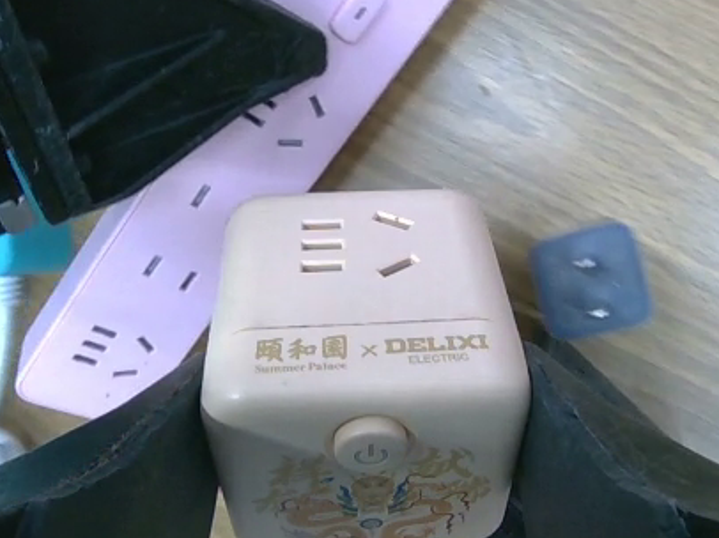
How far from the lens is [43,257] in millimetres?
264

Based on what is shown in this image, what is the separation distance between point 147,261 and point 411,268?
104 mm

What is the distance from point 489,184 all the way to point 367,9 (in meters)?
0.065

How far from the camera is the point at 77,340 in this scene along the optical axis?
21.2 cm

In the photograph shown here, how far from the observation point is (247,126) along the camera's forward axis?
202mm

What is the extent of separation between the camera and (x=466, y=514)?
136 mm

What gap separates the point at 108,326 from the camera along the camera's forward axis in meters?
0.213

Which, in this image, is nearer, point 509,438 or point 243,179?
point 509,438

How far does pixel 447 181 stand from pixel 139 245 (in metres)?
0.096

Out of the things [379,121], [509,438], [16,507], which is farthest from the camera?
[379,121]

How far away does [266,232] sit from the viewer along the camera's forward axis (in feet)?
0.466

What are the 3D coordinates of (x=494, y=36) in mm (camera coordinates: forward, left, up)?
(216, -42, 73)

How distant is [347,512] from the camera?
0.437 feet

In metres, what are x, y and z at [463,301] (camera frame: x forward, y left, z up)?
(0.126, -0.019, -0.006)

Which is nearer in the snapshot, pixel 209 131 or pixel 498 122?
pixel 209 131

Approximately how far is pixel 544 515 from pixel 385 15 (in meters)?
0.145

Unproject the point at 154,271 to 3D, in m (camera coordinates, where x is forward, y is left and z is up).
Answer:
(0.210, 0.060, -0.001)

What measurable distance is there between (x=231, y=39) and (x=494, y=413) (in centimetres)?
11.1

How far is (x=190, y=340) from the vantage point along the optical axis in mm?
226

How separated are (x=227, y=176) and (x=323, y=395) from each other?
0.109m

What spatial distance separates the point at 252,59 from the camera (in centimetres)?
17.8

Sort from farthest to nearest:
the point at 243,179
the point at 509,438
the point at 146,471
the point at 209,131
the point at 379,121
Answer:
the point at 379,121, the point at 243,179, the point at 209,131, the point at 509,438, the point at 146,471

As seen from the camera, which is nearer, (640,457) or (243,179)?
(640,457)
